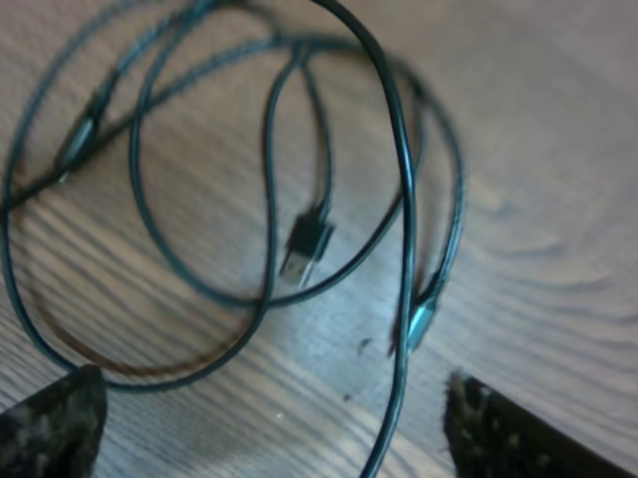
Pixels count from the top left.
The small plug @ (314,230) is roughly 1.6 cm across.
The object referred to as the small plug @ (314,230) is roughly 3.2 cm long.
